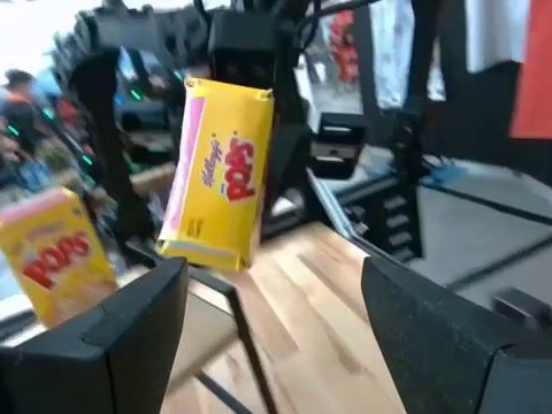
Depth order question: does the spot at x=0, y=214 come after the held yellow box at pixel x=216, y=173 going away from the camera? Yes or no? yes
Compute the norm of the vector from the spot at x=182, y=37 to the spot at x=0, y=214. approximately 0.223m
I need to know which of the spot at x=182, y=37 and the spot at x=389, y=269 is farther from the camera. the spot at x=182, y=37
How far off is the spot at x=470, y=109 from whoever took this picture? approximately 3.027m
